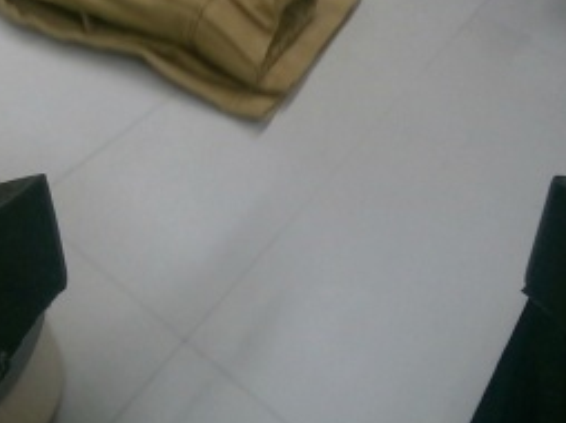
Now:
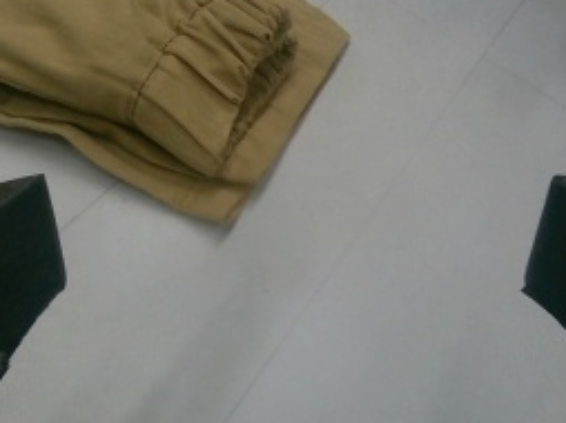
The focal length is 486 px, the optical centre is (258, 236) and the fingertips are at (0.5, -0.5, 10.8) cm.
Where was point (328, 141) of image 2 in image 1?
[343, 69]
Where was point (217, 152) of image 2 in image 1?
[257, 63]
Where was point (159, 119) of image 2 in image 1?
[214, 37]
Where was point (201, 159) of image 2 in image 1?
[245, 67]
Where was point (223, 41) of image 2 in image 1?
out of view
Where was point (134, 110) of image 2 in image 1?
[195, 30]
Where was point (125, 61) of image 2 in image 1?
out of view
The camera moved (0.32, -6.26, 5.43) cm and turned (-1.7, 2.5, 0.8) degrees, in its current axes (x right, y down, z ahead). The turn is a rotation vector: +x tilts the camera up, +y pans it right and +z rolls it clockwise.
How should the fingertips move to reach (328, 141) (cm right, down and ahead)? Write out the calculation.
Match in image 1: (343, 69)
Lens distortion: small
With the camera's turn undone = (343, 69) rotated by (1.7, -2.5, -0.8) degrees = (320, 53)
Parallax in y = 53 - 141 = -88 px
Pixels from centre = 53 - 236 = -183 px
Depth = (focal length · move down - pixels from centre · move ahead) / parallax = (486 · (-6.26) - (-183) · 5.43) / (-88) = (-3042.36 - (-993.69)) / (-88) = -2048.67 / (-88) = 23.3 cm
Right of the camera = (x - centre x) · depth / focal length = (328 - 258) · 23.3 / 486 = 3.4 cm
Down from the camera = (y - centre y) · depth / focal length = (141 - 236) · 23.3 / 486 = -4.6 cm
Offset = (right, down, depth) - fingertips = (3.4, -4.6, 23.3) - (0.5, -0.5, 10.8) = (2.9, -4.1, 12.5) cm
Between the fingers? no
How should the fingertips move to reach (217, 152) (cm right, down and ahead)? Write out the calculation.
Match in image 1: (257, 63)
Lens distortion: small
With the camera's turn undone = (257, 63) rotated by (1.7, -2.5, -0.8) degrees = (233, 47)
Parallax in y = 47 - 152 = -105 px
Pixels from centre = 47 - 236 = -189 px
Depth = (focal length · move down - pixels from centre · move ahead) / parallax = (486 · (-6.26) - (-189) · 5.43) / (-105) = (-3042.36 - (-1026.27)) / (-105) = -2016.09 / (-105) = 19.2 cm
Right of the camera = (x - centre x) · depth / focal length = (217 - 258) · 19.2 / 486 = -1.6 cm
Down from the camera = (y - centre y) · depth / focal length = (152 - 236) · 19.2 / 486 = -3.3 cm
Offset = (right, down, depth) - fingertips = (-1.6, -3.3, 19.2) - (0.5, -0.5, 10.8) = (-2.1, -2.8, 8.4) cm
Between the fingers? no
